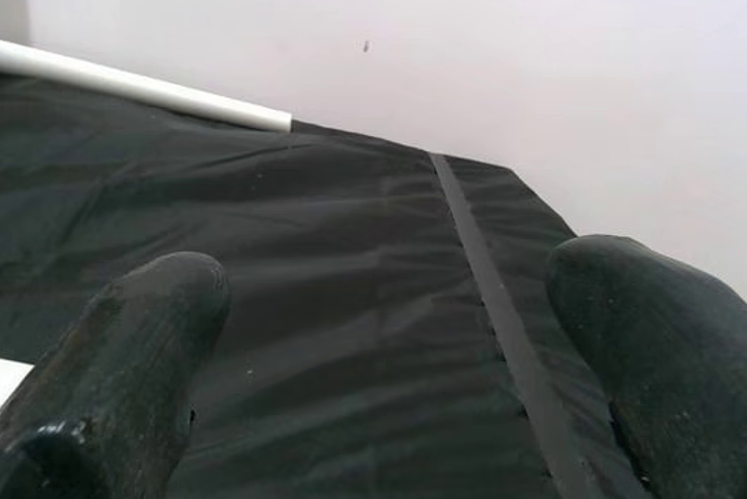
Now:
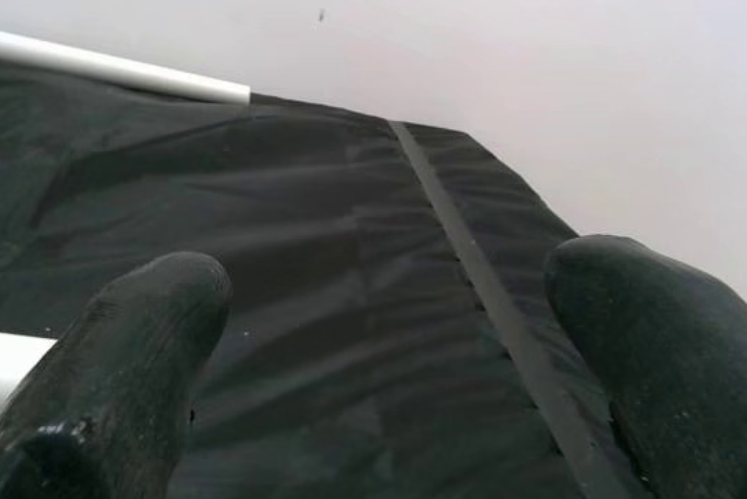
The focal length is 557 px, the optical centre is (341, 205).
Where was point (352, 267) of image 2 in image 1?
[369, 307]
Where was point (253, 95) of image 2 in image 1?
[294, 123]
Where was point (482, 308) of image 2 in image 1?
[502, 359]
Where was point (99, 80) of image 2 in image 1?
[145, 104]
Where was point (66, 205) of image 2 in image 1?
[92, 228]
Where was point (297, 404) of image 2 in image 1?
[290, 453]
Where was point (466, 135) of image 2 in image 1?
[509, 171]
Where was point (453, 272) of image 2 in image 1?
[476, 318]
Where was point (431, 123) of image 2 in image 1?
[472, 157]
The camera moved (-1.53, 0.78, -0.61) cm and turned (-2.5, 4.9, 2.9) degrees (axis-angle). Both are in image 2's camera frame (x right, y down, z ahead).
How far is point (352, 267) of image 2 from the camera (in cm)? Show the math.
Same point in image 1: (369, 307)
Lens distortion: small
Without the rotation = (369, 307) rotated by (2.5, -4.9, -2.9) degrees = (326, 282)
Disparity in x = 326 - 352 = -26 px
Pixels from centre = 326 - 341 = -15 px
Depth = (focal length * move right - pixels from centre * move ahead) / disparity = (557 * (-1.53) - (-15) * (-0.61)) / (-26) = (-852.21 - 9.15) / (-26) = -861.36 / (-26) = 33.1 cm
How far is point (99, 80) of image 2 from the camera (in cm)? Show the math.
Same point in image 1: (145, 104)
Lens distortion: small
Without the rotation = (145, 104) rotated by (2.5, -4.9, -2.9) degrees = (82, 86)
Disparity in x = 82 - 99 = -17 px
Pixels from centre = 82 - 341 = -259 px
Depth = (focal length * move right - pixels from centre * move ahead) / disparity = (557 * (-1.53) - (-259) * (-0.61)) / (-17) = (-852.21 - 157.99) / (-17) = -1010.2 / (-17) = 59.4 cm
